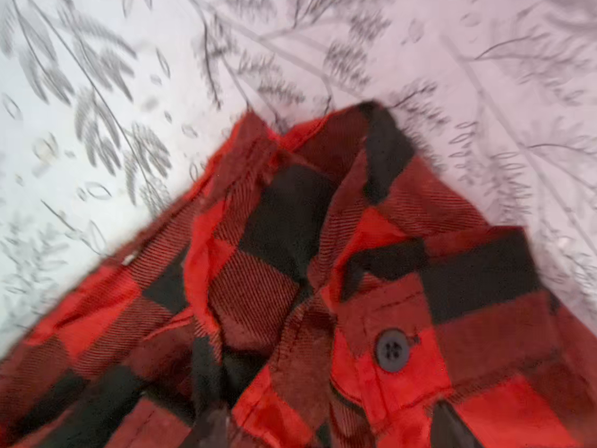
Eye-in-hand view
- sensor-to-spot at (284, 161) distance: 0.120 meters.
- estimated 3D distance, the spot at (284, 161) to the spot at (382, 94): 0.043 meters.
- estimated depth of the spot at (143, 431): 0.121 meters.
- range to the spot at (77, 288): 0.141 meters.
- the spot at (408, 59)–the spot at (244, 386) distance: 0.122 meters.
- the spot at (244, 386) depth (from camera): 0.126 meters.
